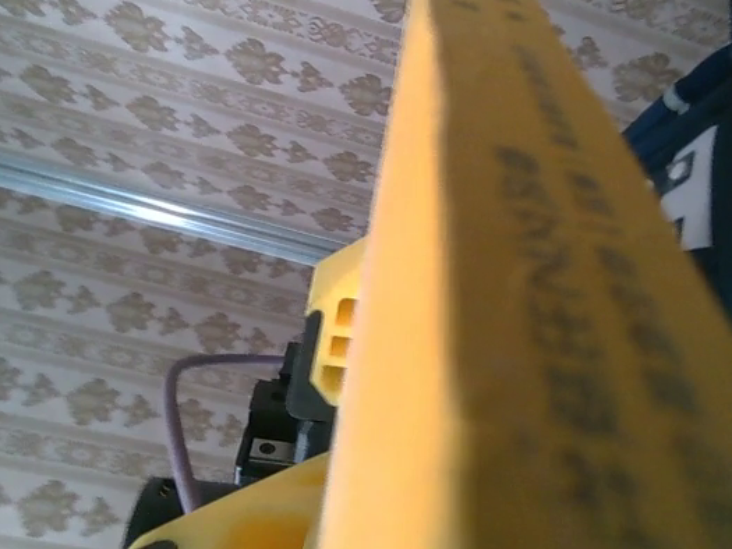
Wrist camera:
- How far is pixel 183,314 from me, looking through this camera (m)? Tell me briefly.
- From the viewpoint of this photo, pixel 183,314 is 0.873 m away.
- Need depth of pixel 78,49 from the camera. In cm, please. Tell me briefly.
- The camera is separated from pixel 78,49 by 66.9 cm.
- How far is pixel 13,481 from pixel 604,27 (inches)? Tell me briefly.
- The distance from pixel 13,481 to pixel 604,27 is 35.0 in.
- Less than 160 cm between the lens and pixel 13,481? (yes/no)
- Yes
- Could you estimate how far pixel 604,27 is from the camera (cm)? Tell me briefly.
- Relative to the camera, pixel 604,27 sits at a depth of 51.0 cm.
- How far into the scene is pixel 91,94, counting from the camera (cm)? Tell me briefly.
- Pixel 91,94 appears at a camera distance of 73.4 cm.
